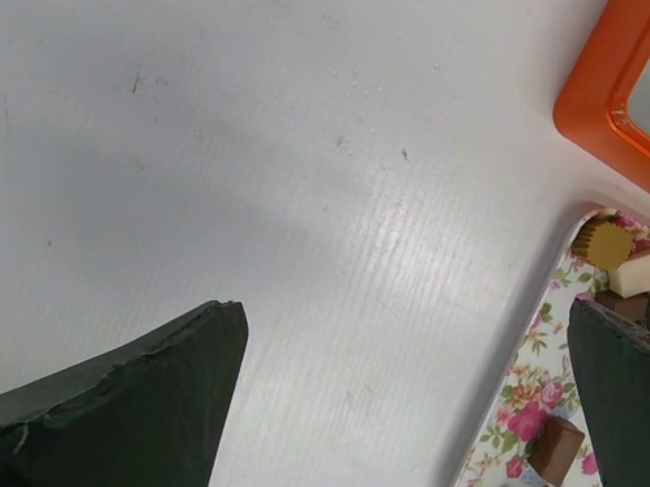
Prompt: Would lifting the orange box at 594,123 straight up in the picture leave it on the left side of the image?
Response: no

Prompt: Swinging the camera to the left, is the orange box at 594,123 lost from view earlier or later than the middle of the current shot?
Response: earlier

